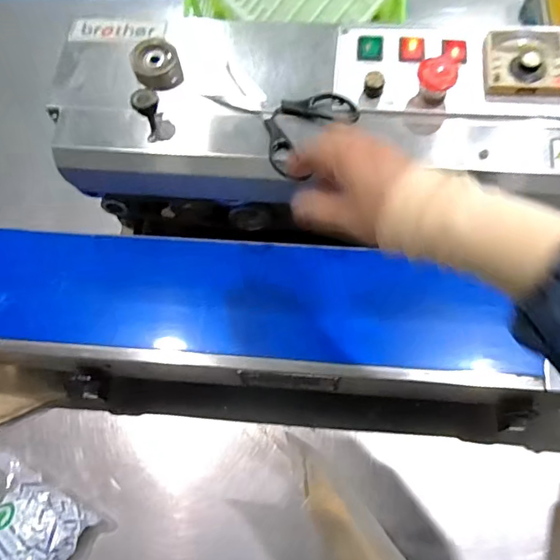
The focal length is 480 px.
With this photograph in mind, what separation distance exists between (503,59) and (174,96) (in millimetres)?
322

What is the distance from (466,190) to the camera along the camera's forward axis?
11.75 inches

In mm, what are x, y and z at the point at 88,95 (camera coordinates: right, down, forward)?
(-190, -177, 513)

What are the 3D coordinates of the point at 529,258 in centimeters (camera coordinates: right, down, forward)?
(13.8, -0.9, 27.0)

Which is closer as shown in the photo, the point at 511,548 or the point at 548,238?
the point at 548,238

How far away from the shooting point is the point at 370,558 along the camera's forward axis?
0.40 metres

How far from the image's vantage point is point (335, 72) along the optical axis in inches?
20.10

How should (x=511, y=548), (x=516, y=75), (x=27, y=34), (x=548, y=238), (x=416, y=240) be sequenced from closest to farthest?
(x=548, y=238), (x=416, y=240), (x=516, y=75), (x=511, y=548), (x=27, y=34)

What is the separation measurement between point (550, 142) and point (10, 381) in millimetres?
680

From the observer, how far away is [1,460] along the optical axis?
1.928ft

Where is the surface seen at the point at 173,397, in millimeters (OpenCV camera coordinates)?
(-143, 162, 633)

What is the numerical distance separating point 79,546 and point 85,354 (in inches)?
9.47

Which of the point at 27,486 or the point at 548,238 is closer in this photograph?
the point at 548,238

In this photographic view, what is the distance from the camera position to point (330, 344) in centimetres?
57.5

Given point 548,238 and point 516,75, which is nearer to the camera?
point 548,238

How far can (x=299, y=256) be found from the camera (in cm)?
57.6

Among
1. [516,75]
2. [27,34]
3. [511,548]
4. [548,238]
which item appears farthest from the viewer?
[27,34]

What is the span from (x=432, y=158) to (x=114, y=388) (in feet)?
1.52

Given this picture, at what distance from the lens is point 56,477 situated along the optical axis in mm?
582

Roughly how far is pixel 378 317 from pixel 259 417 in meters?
0.21

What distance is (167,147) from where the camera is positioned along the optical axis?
19.57 inches

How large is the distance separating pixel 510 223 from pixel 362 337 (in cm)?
31.7

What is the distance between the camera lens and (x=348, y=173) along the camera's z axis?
1.065 feet
